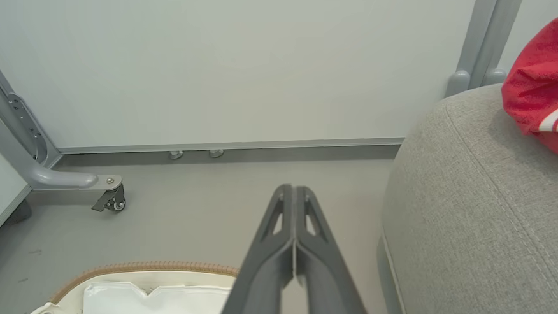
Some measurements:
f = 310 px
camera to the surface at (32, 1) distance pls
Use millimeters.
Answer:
Approximately 567 millimeters.
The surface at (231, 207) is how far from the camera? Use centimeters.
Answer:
Its depth is about 69.7 centimeters.
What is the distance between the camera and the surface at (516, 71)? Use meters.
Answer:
Close to 0.249 meters.
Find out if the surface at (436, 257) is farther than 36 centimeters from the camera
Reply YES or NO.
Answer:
NO.
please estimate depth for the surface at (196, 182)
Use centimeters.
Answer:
77.2 centimeters from the camera.
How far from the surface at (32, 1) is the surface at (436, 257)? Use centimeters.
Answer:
Close to 76.6 centimeters.
